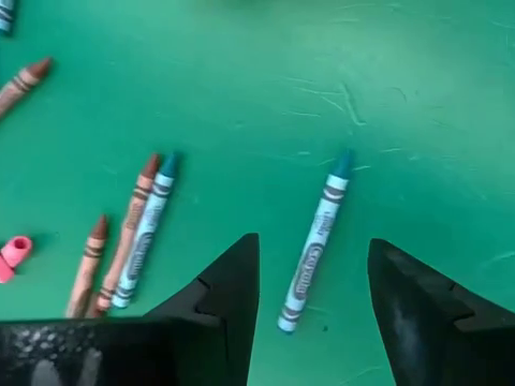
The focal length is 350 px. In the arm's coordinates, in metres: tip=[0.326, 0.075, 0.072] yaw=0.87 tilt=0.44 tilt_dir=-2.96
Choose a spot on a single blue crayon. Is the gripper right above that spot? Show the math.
Single blue crayon: at (314, 241)
Where the gripper would land: (345, 228)
Offset right in the picture ≈ -0.013 m
Offset up in the picture ≈ -0.005 m
Picture right, in the arm's axes = (cos(yaw), sin(yaw)) = (cos(0.87), sin(0.87)) = (0.645, 0.764)
Picture up, in the arm's axes = (-sin(yaw), cos(yaw)) = (-0.764, 0.645)
Move = offset right × picture right + offset up × picture up = -0.013 × (0.645, 0.764) + (-0.005) × (-0.764, 0.645) = (-0.005, -0.013) m
New position = tip + move = (0.326, 0.075) + (-0.005, -0.013) = (0.321, 0.062) m
Length of the move = √((-0.005)² + (-0.013)²) = 0.014 m
Lined up (within 0.02 m)? 0.014 < 0.02, so yes
